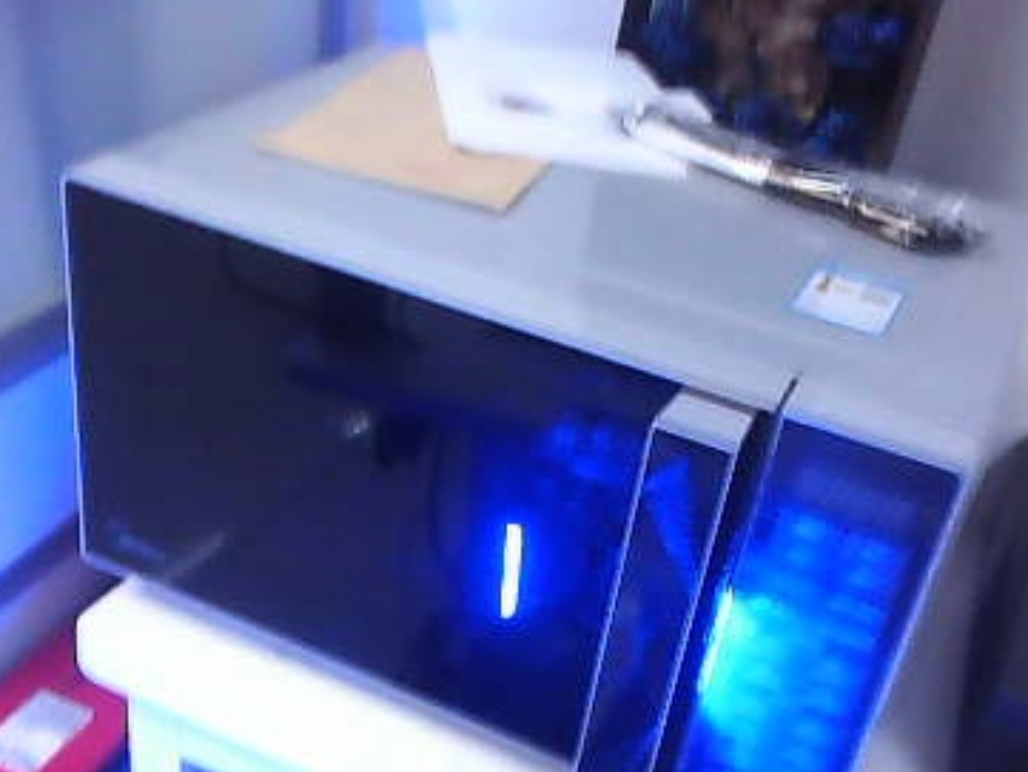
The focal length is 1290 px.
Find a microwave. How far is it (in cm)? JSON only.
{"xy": [605, 465], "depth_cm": 58.3}
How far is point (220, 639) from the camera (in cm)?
78.8
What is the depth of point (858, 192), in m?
0.72
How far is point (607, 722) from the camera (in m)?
0.61
